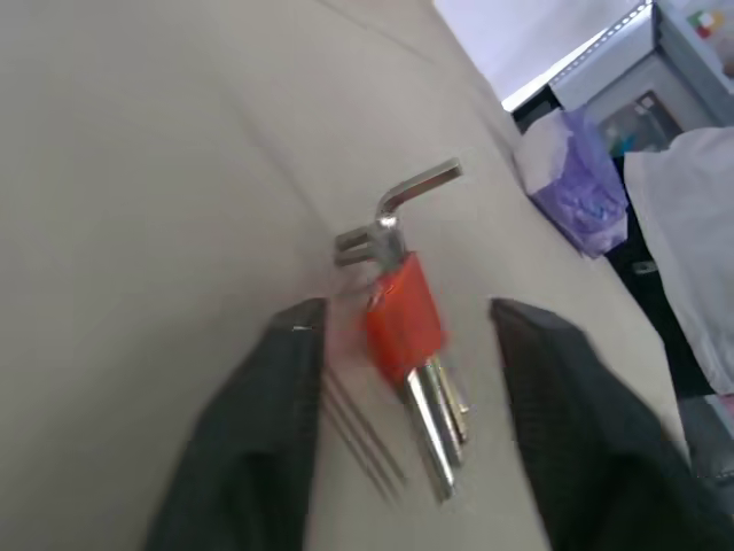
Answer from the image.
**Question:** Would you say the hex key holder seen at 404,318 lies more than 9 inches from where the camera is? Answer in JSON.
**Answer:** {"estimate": false}

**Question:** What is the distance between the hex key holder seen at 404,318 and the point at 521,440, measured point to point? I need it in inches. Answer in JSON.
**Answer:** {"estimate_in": 1.6}

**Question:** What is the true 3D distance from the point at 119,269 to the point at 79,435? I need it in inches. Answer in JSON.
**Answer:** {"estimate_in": 1.1}

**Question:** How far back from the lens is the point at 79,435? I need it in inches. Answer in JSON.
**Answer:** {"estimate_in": 2.4}

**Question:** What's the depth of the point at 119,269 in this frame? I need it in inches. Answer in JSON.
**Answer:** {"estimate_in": 3.1}

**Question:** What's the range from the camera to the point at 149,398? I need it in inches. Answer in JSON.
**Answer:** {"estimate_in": 2.8}

